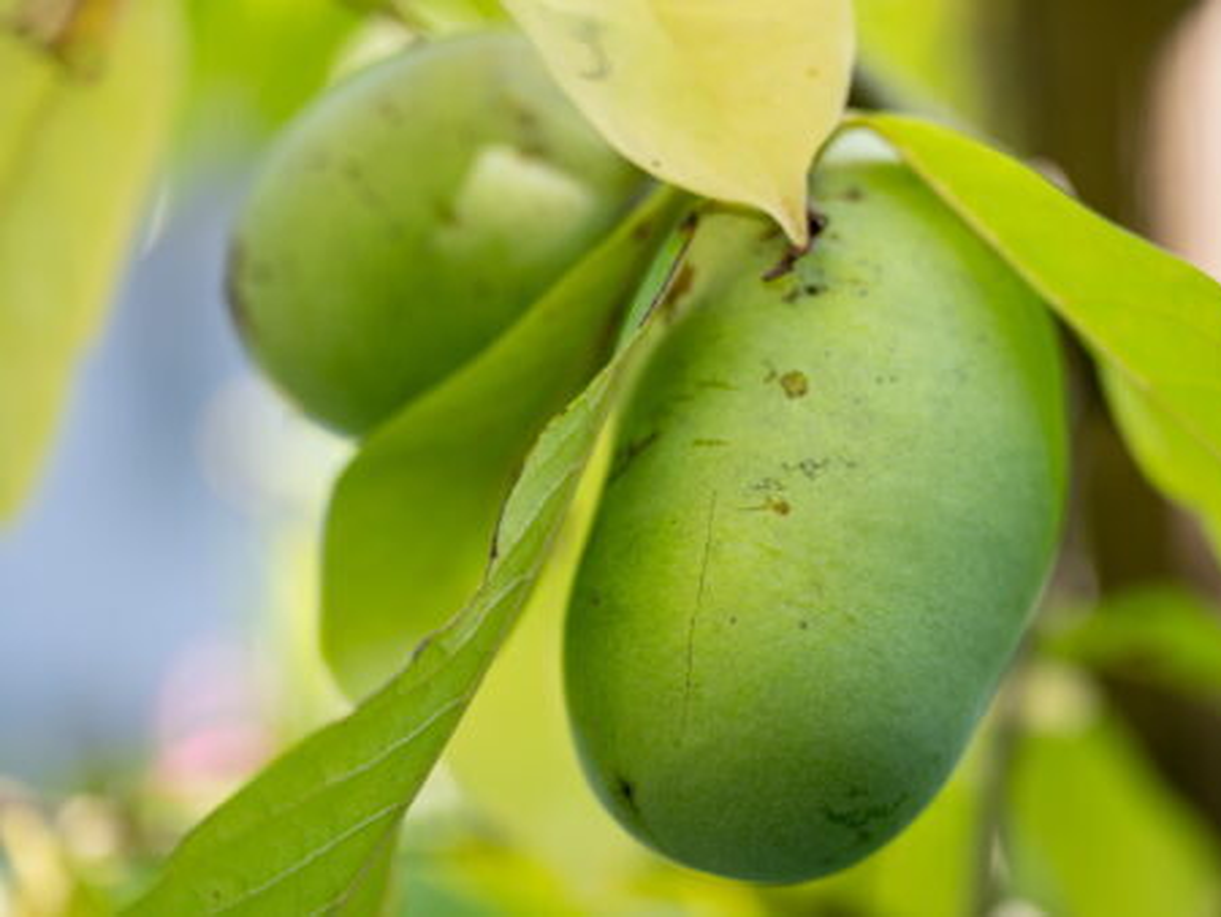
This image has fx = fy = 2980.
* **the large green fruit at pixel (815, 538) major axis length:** 4 inches
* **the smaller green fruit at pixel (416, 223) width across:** 3 inches
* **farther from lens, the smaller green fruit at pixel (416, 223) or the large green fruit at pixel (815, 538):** the smaller green fruit
